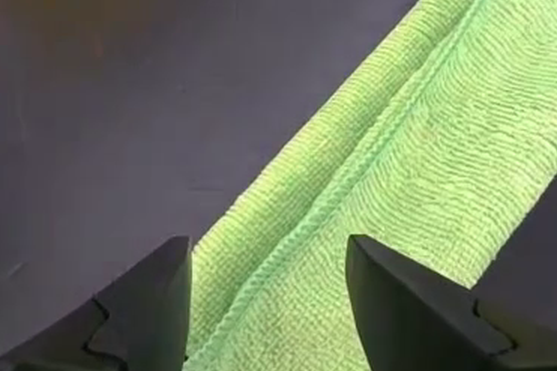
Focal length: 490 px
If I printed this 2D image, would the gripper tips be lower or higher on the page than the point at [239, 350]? higher
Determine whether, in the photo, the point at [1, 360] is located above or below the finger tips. below
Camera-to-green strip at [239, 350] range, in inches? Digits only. 6.3
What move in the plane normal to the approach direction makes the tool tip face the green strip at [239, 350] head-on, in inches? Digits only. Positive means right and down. -0.2, 2.1
